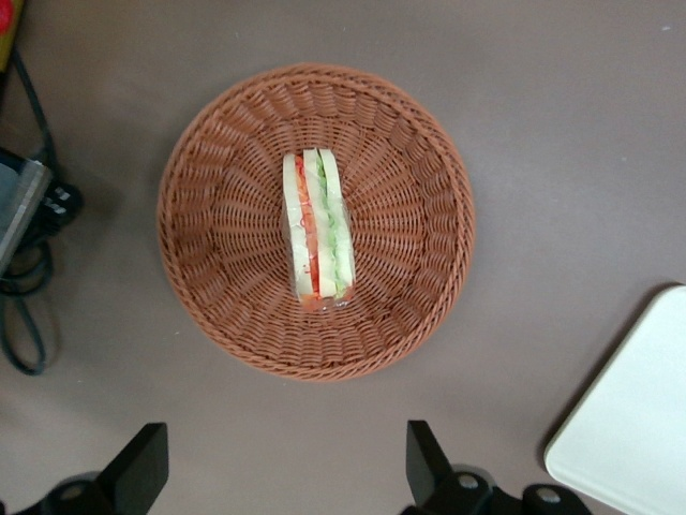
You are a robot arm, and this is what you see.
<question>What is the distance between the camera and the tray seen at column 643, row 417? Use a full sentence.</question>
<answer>The distance from the camera to the tray seen at column 643, row 417 is 0.474 m.</answer>
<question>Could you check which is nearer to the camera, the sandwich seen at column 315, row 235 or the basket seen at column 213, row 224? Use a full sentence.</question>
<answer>From the camera's viewpoint, the closer of the sandwich seen at column 315, row 235 and the basket seen at column 213, row 224 is the sandwich.</answer>
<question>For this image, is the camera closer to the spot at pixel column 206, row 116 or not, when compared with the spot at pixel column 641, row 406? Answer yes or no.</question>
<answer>Yes.</answer>
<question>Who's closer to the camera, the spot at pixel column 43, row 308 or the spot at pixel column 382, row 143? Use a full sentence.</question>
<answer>Between the spot at pixel column 43, row 308 and the spot at pixel column 382, row 143, the one that comes first in depth is the spot at pixel column 382, row 143.</answer>
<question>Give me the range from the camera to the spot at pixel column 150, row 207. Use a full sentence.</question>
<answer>The depth of the spot at pixel column 150, row 207 is 0.438 m.</answer>
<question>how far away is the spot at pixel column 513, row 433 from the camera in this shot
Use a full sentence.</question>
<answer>The distance from the camera to the spot at pixel column 513, row 433 is 0.486 m.</answer>
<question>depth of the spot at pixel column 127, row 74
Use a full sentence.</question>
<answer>The distance from the camera to the spot at pixel column 127, row 74 comes out to 0.409 m.</answer>
